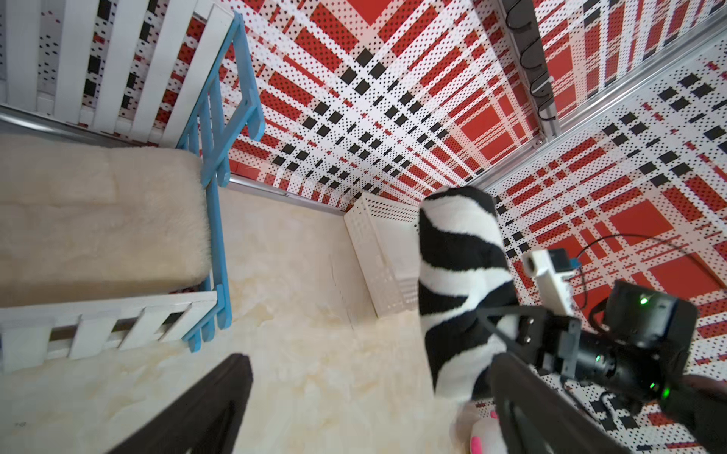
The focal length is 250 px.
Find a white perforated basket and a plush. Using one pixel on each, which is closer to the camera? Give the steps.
White perforated basket: at (390, 287), depth: about 49.8 cm
Plush: at (104, 224), depth: about 21.1 cm
Depths: 21.1 < 49.8
Closer to the camera: plush
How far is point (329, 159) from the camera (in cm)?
52.7
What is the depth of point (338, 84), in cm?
40.1
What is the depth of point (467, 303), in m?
0.309
